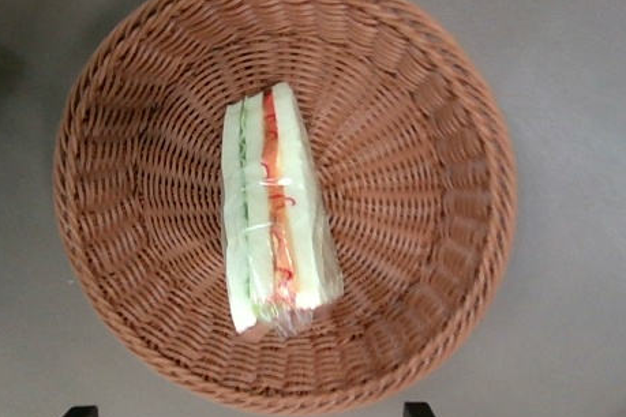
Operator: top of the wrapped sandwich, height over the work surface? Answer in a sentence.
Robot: Measured up from the work surface, the highest point of the wrapped sandwich is at 12.1cm.
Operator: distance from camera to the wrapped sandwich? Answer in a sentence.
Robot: Judging by eye, the wrapped sandwich is 27.6cm from the camera.
